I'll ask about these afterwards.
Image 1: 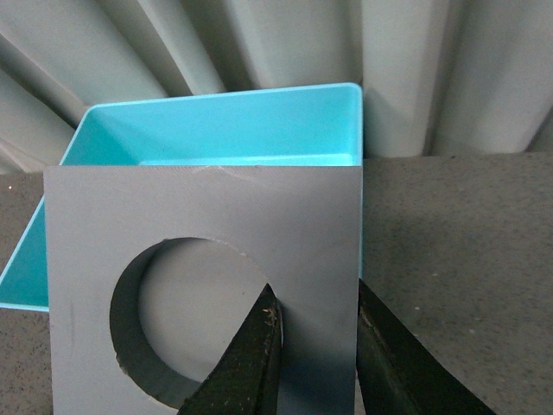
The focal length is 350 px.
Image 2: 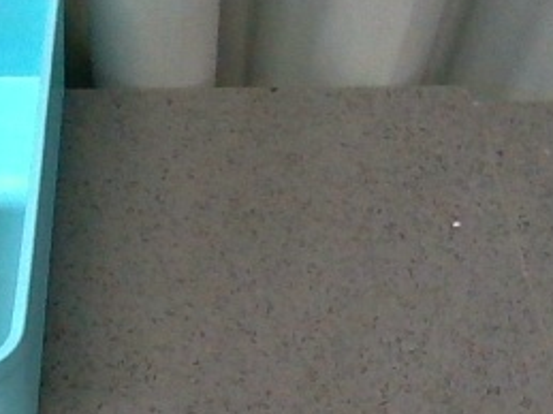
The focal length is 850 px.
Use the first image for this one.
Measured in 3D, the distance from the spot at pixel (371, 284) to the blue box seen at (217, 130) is 0.249 m.
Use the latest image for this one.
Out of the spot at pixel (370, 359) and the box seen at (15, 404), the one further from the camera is the spot at pixel (370, 359).
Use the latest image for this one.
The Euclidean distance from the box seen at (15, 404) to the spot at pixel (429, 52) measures 0.303 m.
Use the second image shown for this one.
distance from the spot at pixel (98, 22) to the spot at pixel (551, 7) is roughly 0.231 m
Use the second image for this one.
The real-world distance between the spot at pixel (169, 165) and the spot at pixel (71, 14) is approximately 0.095 m.
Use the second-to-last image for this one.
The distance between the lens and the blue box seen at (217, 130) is 0.413 m.
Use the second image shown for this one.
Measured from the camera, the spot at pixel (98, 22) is 0.432 m away.
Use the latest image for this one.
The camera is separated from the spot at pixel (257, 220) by 0.403 m.
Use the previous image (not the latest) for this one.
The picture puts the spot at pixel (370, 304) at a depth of 0.085 m.
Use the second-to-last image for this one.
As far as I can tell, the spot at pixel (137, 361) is 0.101 m from the camera.
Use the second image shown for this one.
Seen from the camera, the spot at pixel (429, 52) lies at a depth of 0.473 m.
